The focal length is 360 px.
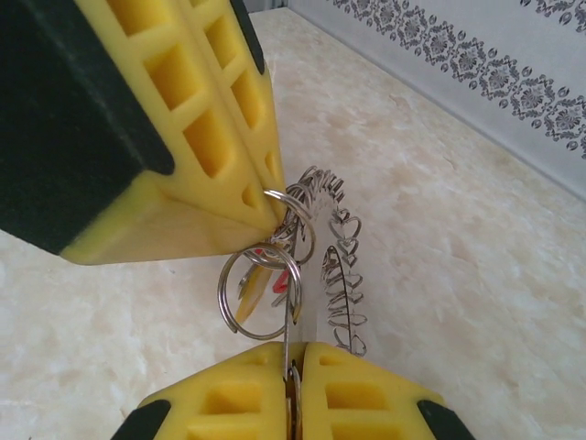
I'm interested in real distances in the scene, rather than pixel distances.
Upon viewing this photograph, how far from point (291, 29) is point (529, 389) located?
70.0 centimetres

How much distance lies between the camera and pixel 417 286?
0.38 meters

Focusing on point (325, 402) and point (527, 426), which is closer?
point (325, 402)

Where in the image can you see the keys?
(276,281)

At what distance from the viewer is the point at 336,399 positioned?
0.234 ft

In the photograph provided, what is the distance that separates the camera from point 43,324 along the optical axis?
29.3 centimetres

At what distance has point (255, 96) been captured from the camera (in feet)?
0.26

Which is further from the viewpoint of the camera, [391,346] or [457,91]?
[457,91]

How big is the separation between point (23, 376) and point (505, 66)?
2.333ft

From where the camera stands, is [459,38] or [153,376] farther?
[459,38]

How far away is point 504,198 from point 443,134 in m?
0.14

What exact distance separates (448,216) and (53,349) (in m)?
0.44

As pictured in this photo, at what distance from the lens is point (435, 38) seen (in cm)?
62.0

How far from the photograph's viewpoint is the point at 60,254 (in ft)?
0.21

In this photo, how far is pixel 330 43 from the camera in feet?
2.32

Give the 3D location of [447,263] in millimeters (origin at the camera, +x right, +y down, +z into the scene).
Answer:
(176, 45, 410)

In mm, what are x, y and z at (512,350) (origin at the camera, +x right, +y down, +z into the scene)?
(218, 126, 355)

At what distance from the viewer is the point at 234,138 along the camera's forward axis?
67 mm
